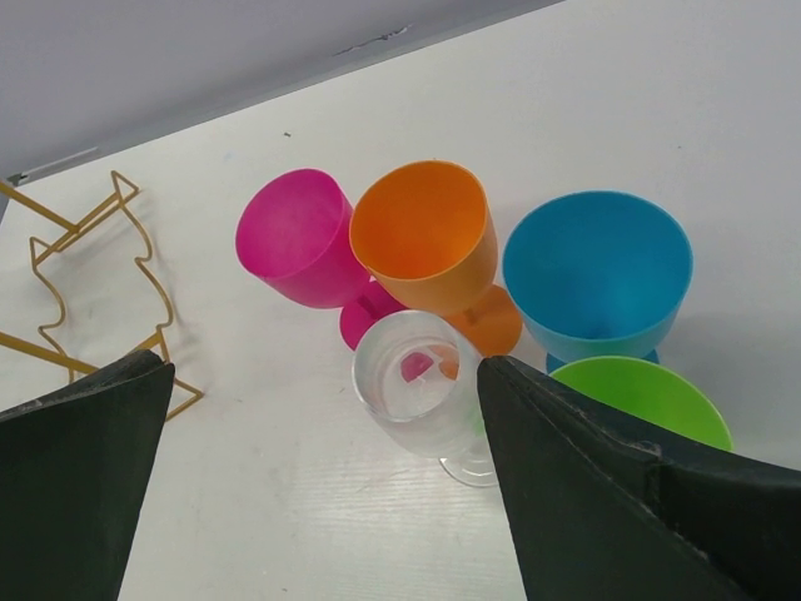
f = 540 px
Suppose the orange goblet near [422, 226] leans over sideways onto the pink goblet near [293, 232]. Which side of the orange goblet near [422, 226] should be propped, left or right, camera's view?
left
Knock the orange goblet near [422, 226] into the pink goblet near [293, 232]: which way does the pink goblet near [293, 232] go on camera, left or right?
left
